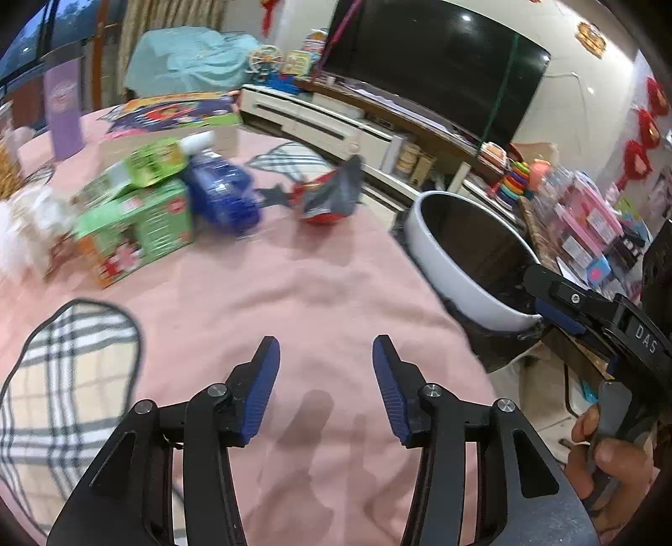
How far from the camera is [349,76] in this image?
1188 mm

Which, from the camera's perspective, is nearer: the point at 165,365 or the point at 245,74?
the point at 165,365

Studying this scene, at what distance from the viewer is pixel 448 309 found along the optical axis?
0.661 ft

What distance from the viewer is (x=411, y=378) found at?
3.39 inches

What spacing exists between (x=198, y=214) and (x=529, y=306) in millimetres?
378

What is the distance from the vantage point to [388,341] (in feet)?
0.365

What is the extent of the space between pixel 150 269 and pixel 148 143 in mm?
175

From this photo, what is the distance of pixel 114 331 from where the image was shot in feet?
0.399

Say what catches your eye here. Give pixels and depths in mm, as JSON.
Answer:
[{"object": "soft pink cloth table cover", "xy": [319, 294], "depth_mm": 183}, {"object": "deep blue pouch", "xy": [225, 192], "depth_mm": 178}]

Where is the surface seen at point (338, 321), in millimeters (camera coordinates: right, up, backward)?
(10, -30, -173)

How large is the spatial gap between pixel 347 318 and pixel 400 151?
4.158 feet

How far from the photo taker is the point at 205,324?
14.7cm

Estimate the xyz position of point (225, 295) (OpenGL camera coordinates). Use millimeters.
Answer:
(-65, -13, -164)

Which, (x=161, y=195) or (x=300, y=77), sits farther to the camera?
(x=300, y=77)

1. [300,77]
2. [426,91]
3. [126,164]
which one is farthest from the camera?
[300,77]

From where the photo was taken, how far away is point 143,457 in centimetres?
4.3

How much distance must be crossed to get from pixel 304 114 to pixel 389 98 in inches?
19.80

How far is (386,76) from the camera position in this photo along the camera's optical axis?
1.093 metres
